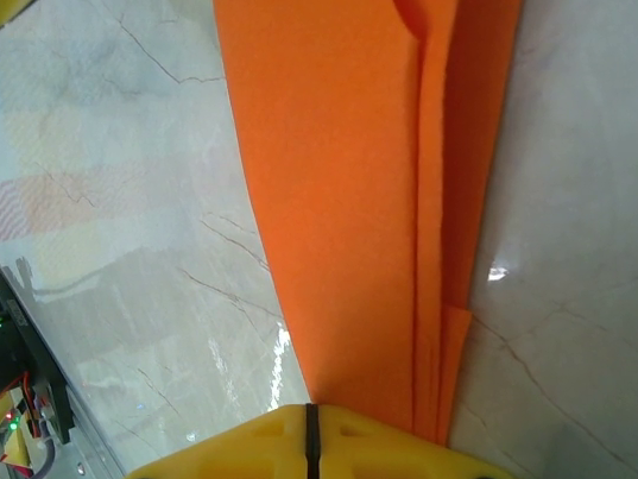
- Pixel (x=288, y=142) vs pixel (x=202, y=199): is the first one farther from the camera? Yes or no?
= no
- Please report the distance between the lens and pixel (x=177, y=68). Report lengths in m.
= 0.10
- How much distance separates the camera from pixel (x=373, y=340)? Report lengths in m.
= 0.07
- distance from pixel (x=288, y=142) to pixel (x=136, y=108)? Report lengths in m.
= 0.07
